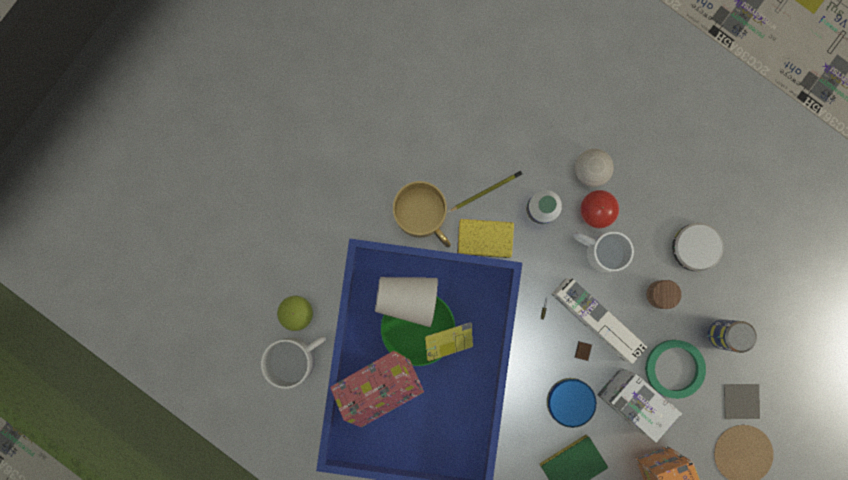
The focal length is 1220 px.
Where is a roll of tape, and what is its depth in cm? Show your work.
Location: (698, 371)
Opposite edges: (645, 369), (705, 369)
Size in pixels = 705 - 645 = 60 px
True size ~ 10.5 cm
Distance = focal length * true size / size in pixels = 1220 * 10.5 / 60 = 213.5 cm
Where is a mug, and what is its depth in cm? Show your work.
Location: (289, 361)
Opposite edges: (292, 338), (295, 385)
Size in pixels = sqrt((295 - 292)**2 + (385 - 338)**2) = 47 px
True size ~ 8.3 cm
Distance = focal length * true size / size in pixels = 1220 * 8.3 / 47 = 215.4 cm
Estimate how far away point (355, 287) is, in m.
2.16
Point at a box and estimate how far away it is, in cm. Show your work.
Location: (599, 320)
Opposite edges: (560, 285), (638, 356)
Size in pixels = sqrt((638 - 560)**2 + (356 - 285)**2) = 105 px
True size ~ 17.9 cm
Distance = focal length * true size / size in pixels = 1220 * 17.9 / 105 = 208.0 cm
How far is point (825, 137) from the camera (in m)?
2.17
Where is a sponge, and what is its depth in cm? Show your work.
Location: (485, 238)
Opposite edges: (458, 236), (512, 240)
Size in pixels = sqrt((512 - 458)**2 + (240 - 236)**2) = 54 px
True size ~ 9.4 cm
Distance = focal length * true size / size in pixels = 1220 * 9.4 / 54 = 212.4 cm
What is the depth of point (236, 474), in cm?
257.9
